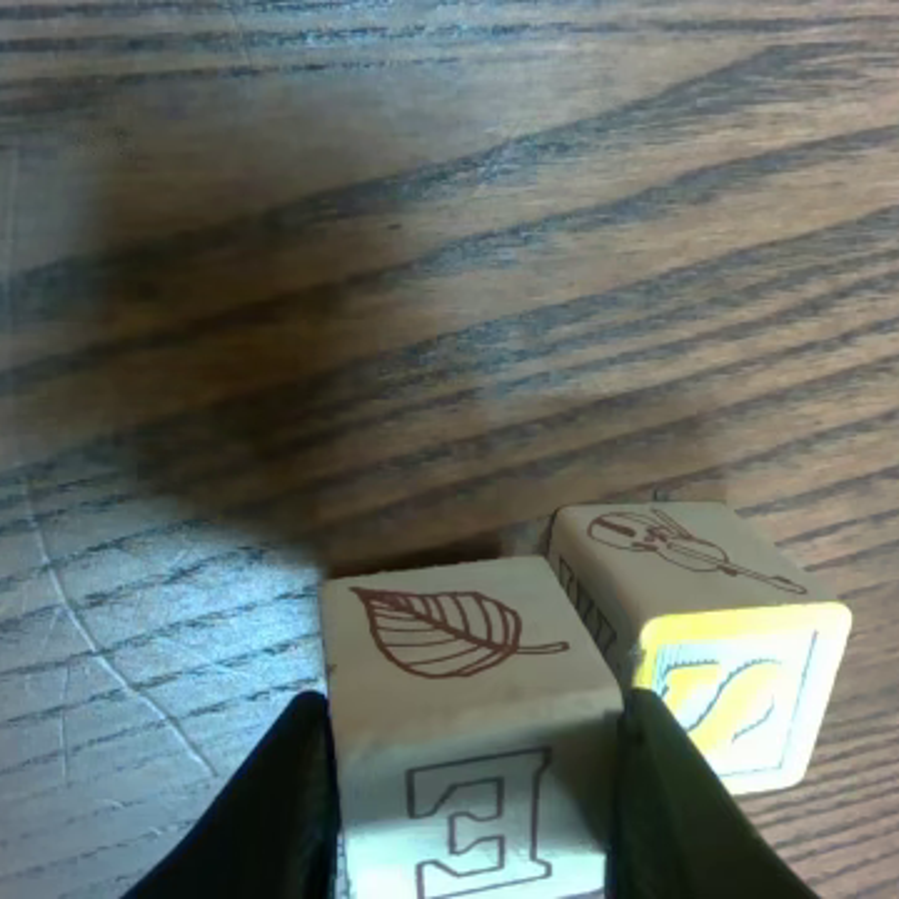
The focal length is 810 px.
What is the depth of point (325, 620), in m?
0.098
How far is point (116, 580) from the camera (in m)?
0.110
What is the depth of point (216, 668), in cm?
11.9
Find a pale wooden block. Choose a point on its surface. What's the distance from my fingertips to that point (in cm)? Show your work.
Where the fingertips would meet: at (451, 738), depth: about 9.5 cm
Pale wooden block: at (475, 700), depth: about 8.4 cm
Ahead = object depth - fingertip depth = 8.4 - 9.5 = -1.1 cm
Right of the fingertips: about 0.3 cm
Down from the fingertips: about -0.8 cm
Straight-line distance = sqrt(ahead^2 + right^2 + down^2) = sqrt((-1.1)^2 + 0.3^2 + (-0.8)^2) = 1.4 cm
